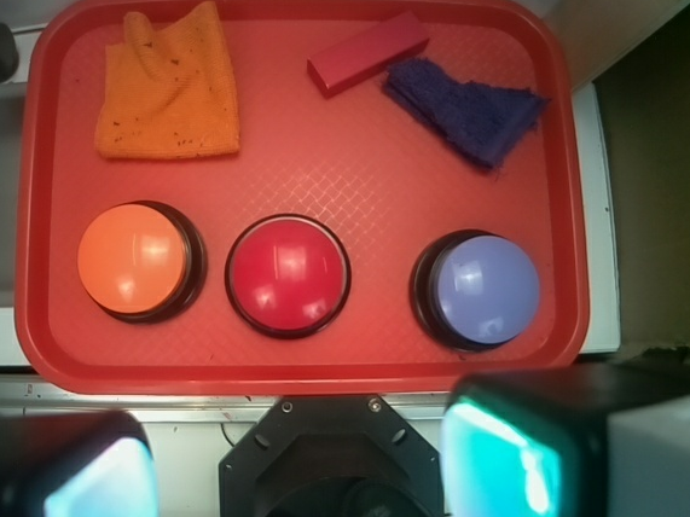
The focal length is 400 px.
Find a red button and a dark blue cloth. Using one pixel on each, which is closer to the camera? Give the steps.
Red button: at (286, 274), depth ≈ 25.6 cm
Dark blue cloth: at (468, 106), depth ≈ 28.3 cm
Depths: 25.6 < 28.3
Closer to the camera: red button
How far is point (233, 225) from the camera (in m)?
0.287
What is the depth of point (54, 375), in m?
0.267
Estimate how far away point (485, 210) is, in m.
0.293
